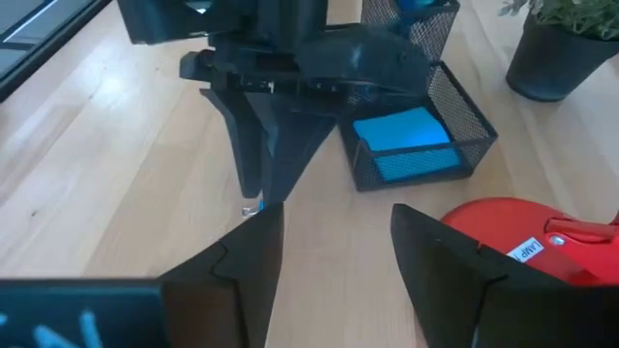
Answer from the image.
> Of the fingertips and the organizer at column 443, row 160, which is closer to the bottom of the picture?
the fingertips
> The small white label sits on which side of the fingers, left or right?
right
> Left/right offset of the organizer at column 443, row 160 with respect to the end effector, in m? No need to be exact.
right by 0.10
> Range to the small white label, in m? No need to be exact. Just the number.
0.21
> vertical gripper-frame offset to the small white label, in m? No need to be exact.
down by 0.06
